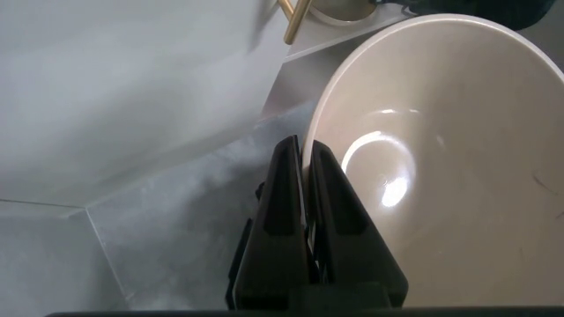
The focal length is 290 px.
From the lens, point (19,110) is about 22.7 cm away.
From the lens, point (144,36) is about 22.1 cm away.
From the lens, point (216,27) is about 25.6 cm away.
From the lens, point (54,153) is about 32.4 cm away.
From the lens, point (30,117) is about 24.2 cm away.
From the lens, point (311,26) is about 47.4 cm away.
